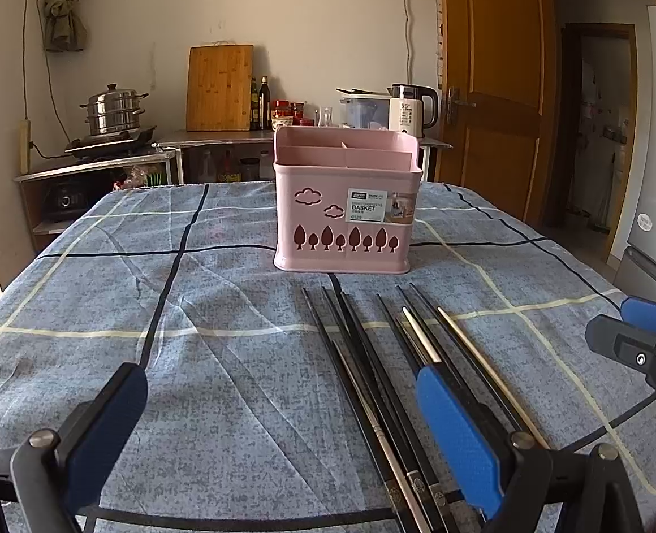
### Next: the spot at pixel [359, 268] or the spot at pixel [247, 456], which is closer to the camera? Format: JSON
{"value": "spot at pixel [247, 456]"}

### Give an estimate of the distance between the spot at pixel [557, 104] and the spot at pixel [247, 456]. Report lengths in inches. Format: JSON
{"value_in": 83.3}

### How far off is the spot at pixel [260, 66] from whoever took this picture? Report lengths in inches. Format: JSON
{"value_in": 56.8}

